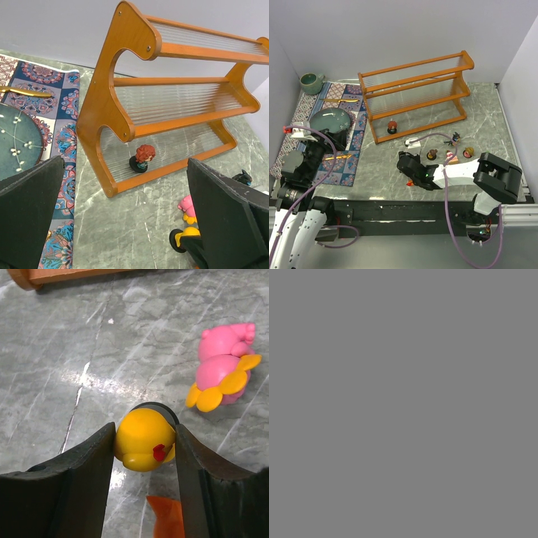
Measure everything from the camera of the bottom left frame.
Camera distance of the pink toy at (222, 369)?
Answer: 13.2 centimetres
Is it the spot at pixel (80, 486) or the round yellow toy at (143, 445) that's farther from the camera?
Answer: The round yellow toy at (143, 445)
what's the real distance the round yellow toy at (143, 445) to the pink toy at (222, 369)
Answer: 6.7 centimetres
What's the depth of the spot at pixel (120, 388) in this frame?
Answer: 19.0 centimetres
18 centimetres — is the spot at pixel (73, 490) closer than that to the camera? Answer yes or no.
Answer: Yes
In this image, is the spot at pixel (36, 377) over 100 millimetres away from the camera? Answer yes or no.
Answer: Yes
